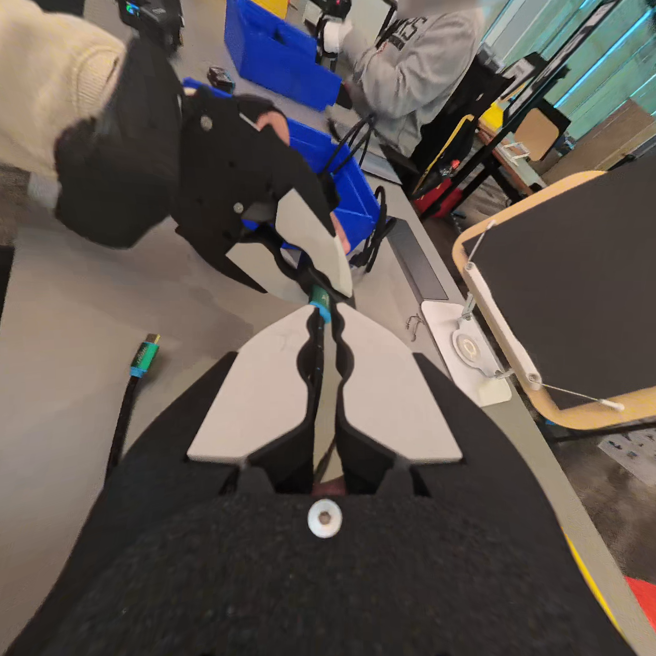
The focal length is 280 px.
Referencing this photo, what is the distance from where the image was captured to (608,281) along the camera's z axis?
0.37 metres

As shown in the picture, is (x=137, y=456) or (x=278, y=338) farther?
(x=278, y=338)

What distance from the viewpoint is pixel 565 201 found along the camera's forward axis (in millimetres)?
414

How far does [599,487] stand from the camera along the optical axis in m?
1.73

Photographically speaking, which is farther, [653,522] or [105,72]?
[653,522]

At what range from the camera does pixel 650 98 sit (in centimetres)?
421.4

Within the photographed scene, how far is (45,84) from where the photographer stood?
0.18 meters

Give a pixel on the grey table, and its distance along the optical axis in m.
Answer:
[71,319], 0.265 m

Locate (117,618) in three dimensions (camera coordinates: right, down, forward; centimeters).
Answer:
(-2.9, 4.1, 3.8)

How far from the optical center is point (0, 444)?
0.20 metres

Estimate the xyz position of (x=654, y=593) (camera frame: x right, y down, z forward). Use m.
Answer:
(1.386, 1.128, 1.170)

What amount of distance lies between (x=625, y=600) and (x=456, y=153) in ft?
5.10

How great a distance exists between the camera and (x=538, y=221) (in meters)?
0.42

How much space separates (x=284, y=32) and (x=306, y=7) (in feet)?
10.71

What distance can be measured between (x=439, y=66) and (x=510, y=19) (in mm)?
5725

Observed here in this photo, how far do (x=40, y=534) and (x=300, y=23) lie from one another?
1.89 metres

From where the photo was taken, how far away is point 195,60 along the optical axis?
64.2cm

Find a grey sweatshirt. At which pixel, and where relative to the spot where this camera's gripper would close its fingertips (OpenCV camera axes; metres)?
(408, 71), offset (0.271, -0.852, 0.781)

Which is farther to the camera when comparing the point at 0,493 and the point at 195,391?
the point at 0,493

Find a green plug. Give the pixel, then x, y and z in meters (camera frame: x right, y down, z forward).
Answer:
[145, 355], at (-0.173, 0.026, 0.262)
